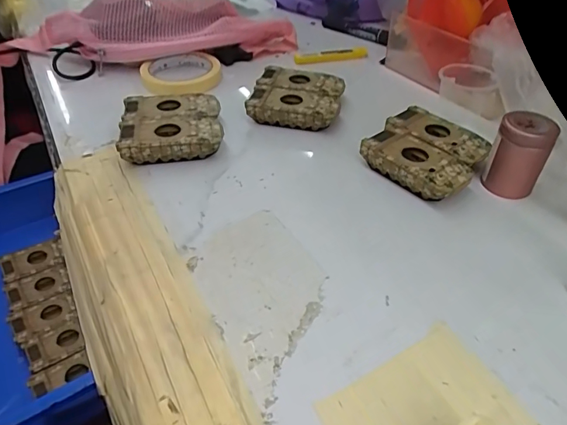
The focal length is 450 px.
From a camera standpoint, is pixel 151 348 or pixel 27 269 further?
pixel 27 269

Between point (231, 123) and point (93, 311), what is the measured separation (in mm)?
253

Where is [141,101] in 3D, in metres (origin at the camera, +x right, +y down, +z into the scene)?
(-0.150, -0.117, 0.474)

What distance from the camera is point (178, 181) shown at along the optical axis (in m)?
0.416

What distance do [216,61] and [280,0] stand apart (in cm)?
28.2

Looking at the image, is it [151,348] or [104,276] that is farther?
[104,276]

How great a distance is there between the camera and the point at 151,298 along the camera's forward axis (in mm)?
303

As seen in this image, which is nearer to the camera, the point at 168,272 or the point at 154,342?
the point at 154,342

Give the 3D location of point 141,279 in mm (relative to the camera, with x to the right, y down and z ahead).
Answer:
(-100, 47, 316)

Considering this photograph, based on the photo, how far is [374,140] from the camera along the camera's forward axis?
420 millimetres

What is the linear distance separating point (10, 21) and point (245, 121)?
475 mm

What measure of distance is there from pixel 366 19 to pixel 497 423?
2.170 ft

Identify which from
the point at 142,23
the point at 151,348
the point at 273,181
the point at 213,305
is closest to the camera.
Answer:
the point at 151,348

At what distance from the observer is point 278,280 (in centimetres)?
32.8

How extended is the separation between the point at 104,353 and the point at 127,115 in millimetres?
253

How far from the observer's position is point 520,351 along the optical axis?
0.946 feet

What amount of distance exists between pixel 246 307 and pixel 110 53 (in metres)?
0.408

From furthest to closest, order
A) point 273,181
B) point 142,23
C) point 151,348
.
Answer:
1. point 142,23
2. point 273,181
3. point 151,348

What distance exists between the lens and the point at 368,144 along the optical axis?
0.416 metres

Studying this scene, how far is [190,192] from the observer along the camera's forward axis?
0.401 m

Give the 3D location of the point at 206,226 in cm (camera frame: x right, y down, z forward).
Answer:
(-6.4, 1.1, 37.2)

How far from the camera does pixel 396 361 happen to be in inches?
11.03

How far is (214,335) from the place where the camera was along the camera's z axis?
0.291m
